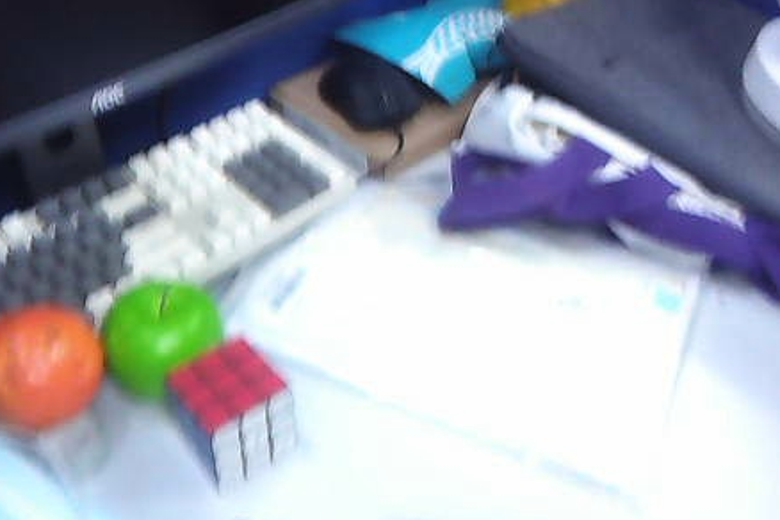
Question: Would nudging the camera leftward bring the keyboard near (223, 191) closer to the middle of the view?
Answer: yes

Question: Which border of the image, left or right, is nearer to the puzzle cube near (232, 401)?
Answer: left

